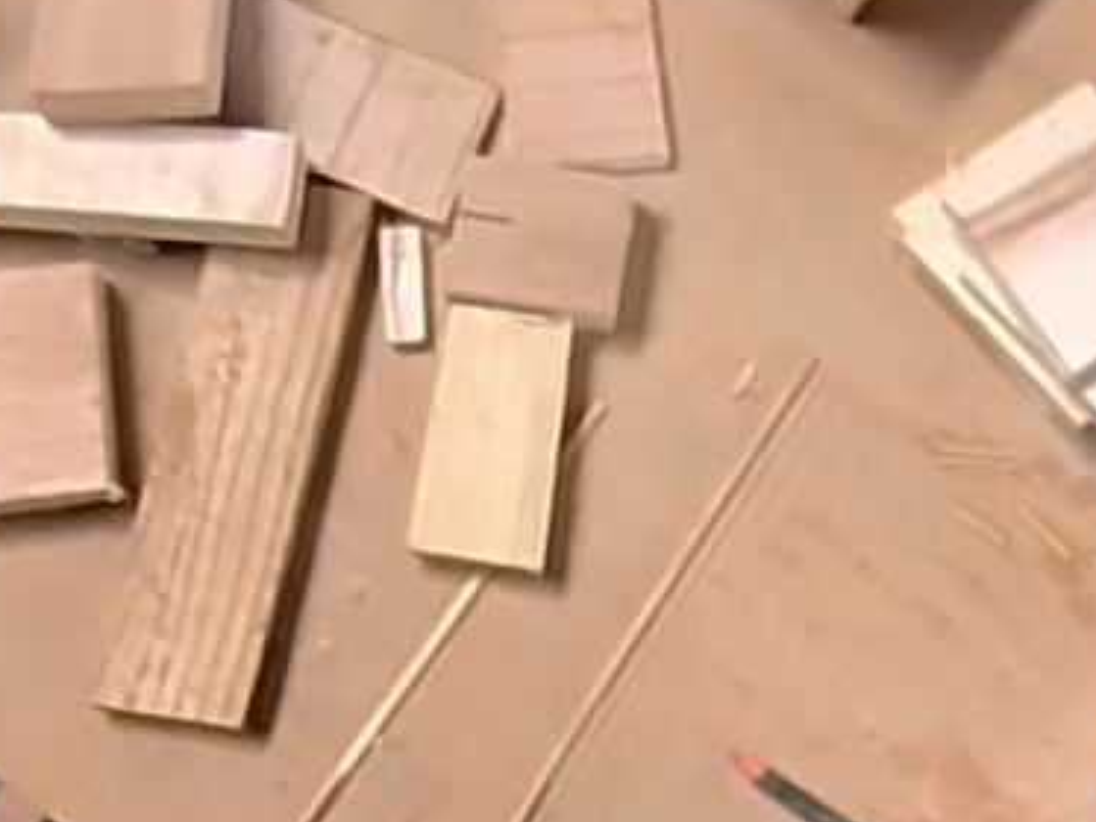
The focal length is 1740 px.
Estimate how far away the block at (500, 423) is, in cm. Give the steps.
Endpoints: (518, 311), (477, 566)
True size ≈ 8.9 cm
Apparent size = √((518 − 477)² + (566 − 311)²) = 258 px
Distance = focal length × true size / apparent size = 1740 × 8.9 / 258 = 60.0 cm
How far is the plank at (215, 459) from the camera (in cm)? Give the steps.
Endpoints: (312, 185), (181, 723)
True size ≈ 18.9 cm
Apparent size = √((312 − 181)² + (723 − 185)²) = 554 px
Distance = focal length × true size / apparent size = 1740 × 18.9 / 554 = 59.4 cm
